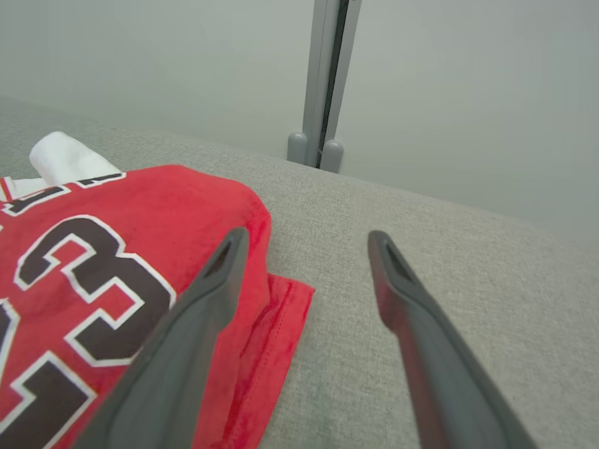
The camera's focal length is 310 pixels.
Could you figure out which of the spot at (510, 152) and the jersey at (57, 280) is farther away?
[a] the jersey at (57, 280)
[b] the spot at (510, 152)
b
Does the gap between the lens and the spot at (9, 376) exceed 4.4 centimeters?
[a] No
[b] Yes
b
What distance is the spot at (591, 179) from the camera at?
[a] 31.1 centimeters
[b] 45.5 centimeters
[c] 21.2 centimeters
b
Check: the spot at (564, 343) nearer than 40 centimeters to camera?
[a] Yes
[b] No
a
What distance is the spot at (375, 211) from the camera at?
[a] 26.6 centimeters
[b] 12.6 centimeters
a
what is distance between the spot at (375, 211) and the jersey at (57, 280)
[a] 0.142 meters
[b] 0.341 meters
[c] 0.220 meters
c
